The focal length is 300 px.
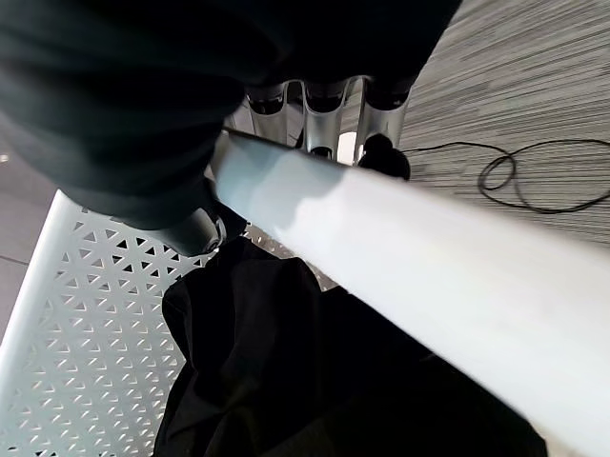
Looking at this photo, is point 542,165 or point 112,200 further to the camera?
point 542,165

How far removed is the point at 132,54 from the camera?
4.3cm

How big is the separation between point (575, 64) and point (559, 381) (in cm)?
109.1

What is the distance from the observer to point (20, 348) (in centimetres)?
14.2

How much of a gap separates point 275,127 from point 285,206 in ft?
0.182

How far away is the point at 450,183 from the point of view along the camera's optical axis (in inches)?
37.57

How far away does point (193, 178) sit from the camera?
7.3 cm

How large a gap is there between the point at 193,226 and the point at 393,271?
5.7 centimetres

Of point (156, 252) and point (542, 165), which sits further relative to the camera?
point (542, 165)

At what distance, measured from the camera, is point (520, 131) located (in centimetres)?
81.6

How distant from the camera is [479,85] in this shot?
3.267 feet

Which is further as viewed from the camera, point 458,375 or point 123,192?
point 458,375

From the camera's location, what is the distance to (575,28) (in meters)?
0.783

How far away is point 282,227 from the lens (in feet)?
0.296

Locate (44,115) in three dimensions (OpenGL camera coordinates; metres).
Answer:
(-0.038, 0.019, -0.046)

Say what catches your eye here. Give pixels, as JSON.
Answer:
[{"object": "black garment", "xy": [285, 362]}]

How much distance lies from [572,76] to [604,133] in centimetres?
21.0

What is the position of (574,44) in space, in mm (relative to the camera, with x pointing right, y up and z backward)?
(743, 522, -771)
